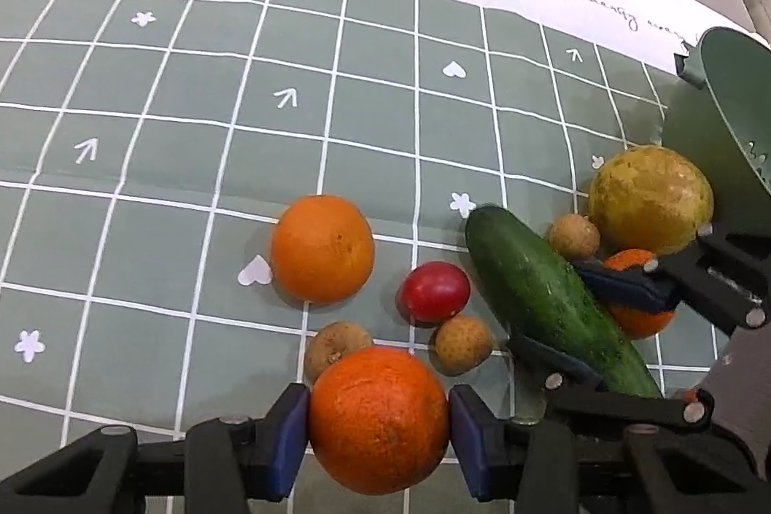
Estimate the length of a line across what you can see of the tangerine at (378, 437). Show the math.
True size ≈ 4.0 cm
Edges: (378, 346), (378, 495)
Size in the image = 495 − 346 = 149 px
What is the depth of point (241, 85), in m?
0.276
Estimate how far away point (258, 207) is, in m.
0.249
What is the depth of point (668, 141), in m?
0.306
